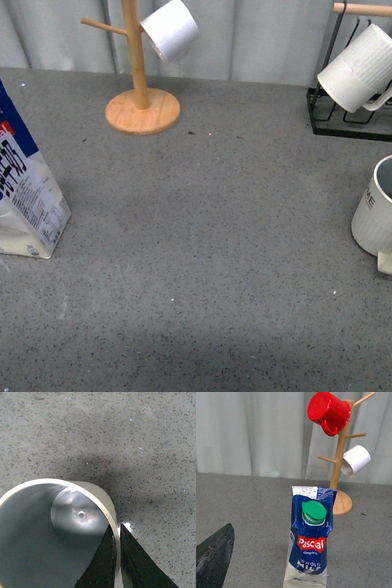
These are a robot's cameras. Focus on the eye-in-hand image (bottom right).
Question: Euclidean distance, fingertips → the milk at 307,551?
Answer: ~159 mm

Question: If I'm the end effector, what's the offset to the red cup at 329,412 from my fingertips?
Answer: 59 mm to the right, 19 mm up, 343 mm forward

